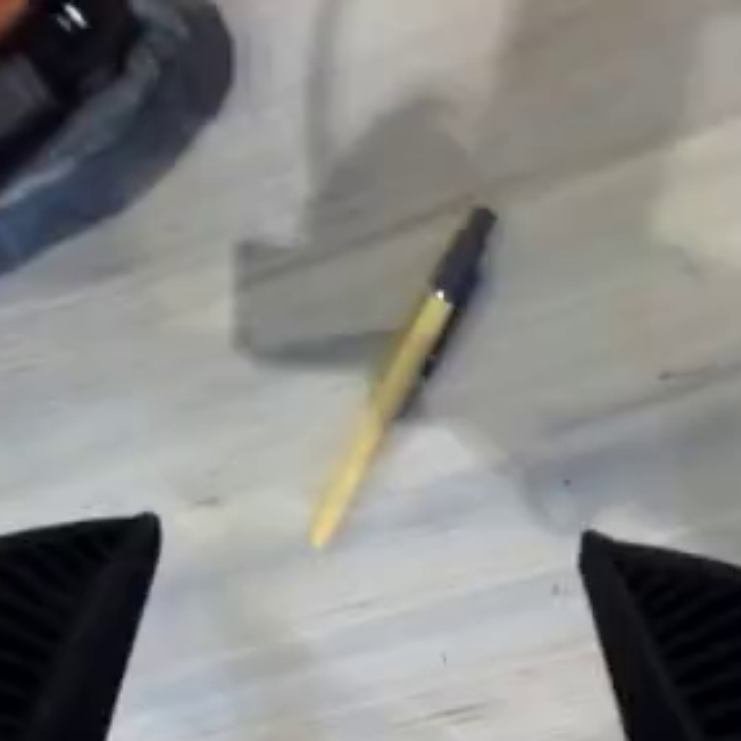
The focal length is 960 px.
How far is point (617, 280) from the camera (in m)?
0.34
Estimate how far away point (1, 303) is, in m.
0.36
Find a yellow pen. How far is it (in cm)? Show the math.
Pixel: (413, 356)
Edge pixels: (315, 547), (489, 211)
Size in the image = √((489 − 315)² + (547 − 211)²) = 378 px
Physical size ≈ 14.7 cm
Distance = focal length × physical size / size in the image = 960 × 14.7 / 378 = 37.3 cm
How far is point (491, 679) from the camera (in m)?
0.41
